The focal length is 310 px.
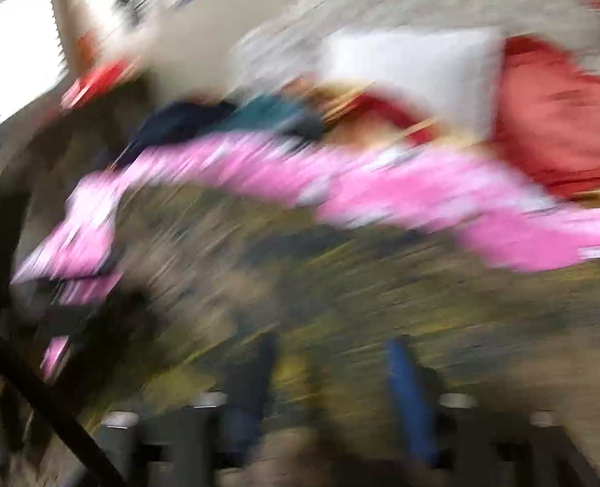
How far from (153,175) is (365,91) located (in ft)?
1.334

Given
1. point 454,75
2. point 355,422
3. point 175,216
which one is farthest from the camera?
point 454,75

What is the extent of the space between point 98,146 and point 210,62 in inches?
53.28

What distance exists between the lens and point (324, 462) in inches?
4.94

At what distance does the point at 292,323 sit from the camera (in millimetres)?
172

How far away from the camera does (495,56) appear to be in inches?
18.21

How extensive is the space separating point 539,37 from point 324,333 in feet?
2.489

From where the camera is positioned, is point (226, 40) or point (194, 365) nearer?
point (194, 365)

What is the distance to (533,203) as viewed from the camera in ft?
0.905

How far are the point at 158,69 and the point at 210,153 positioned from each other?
1.490 meters

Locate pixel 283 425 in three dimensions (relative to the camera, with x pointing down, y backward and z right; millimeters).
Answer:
(96, -143, -11)

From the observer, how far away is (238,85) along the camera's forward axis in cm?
88.3

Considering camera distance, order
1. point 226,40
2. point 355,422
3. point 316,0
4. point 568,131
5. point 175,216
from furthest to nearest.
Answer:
1. point 226,40
2. point 316,0
3. point 568,131
4. point 175,216
5. point 355,422

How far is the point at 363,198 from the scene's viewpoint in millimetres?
341

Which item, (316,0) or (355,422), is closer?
(355,422)

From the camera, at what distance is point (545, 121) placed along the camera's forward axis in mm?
407

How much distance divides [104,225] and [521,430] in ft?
1.473

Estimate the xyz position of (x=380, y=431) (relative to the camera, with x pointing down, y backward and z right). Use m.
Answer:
(0.090, -0.124, 0.037)

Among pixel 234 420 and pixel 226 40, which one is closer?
pixel 234 420

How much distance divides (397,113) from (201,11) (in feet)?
4.111

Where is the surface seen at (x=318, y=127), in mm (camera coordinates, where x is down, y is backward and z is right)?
(-235, -590, 33)

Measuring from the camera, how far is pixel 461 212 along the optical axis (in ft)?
0.942

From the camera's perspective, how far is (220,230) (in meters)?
0.241
